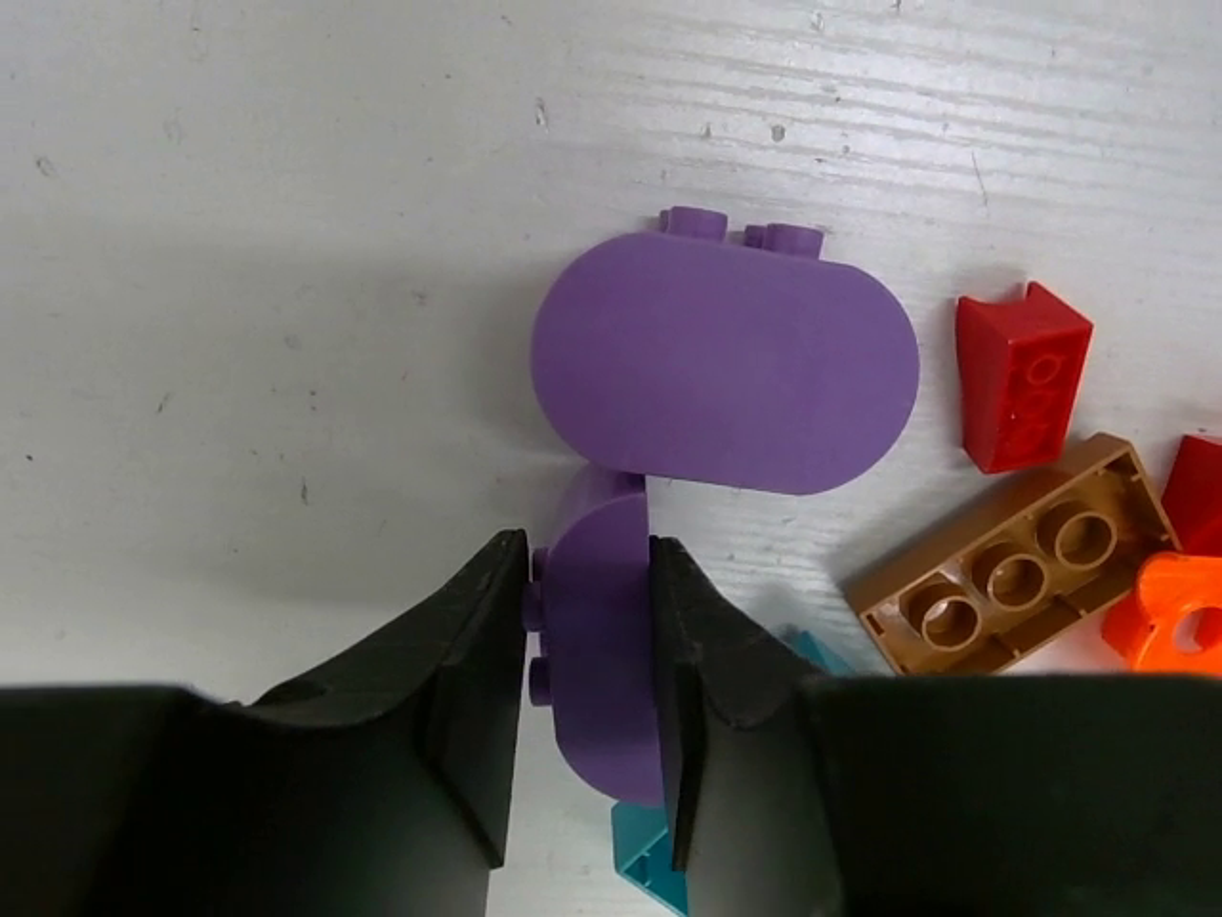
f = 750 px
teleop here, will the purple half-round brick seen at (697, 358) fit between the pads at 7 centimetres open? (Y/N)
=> Y
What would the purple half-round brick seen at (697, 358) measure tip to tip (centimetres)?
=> 6.3
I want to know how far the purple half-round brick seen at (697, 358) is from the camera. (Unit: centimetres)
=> 12.1
